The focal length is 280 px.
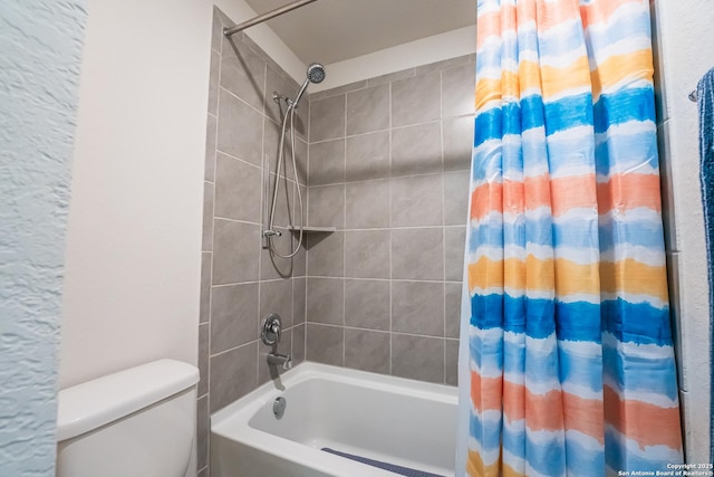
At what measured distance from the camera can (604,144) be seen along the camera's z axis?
2.28 feet

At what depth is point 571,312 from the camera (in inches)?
25.6

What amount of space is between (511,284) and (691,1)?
2.07ft

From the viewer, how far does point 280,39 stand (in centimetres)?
162

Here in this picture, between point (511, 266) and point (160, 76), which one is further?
point (160, 76)

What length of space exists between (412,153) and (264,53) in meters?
0.94

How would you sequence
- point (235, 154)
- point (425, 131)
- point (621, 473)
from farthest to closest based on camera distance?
point (425, 131) → point (235, 154) → point (621, 473)

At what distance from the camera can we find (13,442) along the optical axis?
0.23 metres

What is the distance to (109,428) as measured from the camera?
2.26 feet

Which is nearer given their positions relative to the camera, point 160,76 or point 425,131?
point 160,76

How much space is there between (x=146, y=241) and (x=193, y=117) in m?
0.52

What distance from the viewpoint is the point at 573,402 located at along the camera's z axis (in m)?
0.64

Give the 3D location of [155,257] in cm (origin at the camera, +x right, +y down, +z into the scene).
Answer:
(-69, 6, 97)

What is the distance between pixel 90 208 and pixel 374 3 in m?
1.46

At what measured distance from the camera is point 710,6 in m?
0.48

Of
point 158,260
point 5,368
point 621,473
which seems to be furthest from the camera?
point 158,260

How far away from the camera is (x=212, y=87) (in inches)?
46.9

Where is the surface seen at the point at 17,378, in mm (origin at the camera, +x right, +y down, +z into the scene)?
(-282, 116, 236)

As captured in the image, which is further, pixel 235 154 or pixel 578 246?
pixel 235 154

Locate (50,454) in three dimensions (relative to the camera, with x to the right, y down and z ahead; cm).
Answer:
(-28, 19, 26)

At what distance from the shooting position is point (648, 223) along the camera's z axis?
607mm

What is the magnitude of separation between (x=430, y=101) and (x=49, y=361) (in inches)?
67.7

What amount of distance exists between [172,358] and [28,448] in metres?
0.90
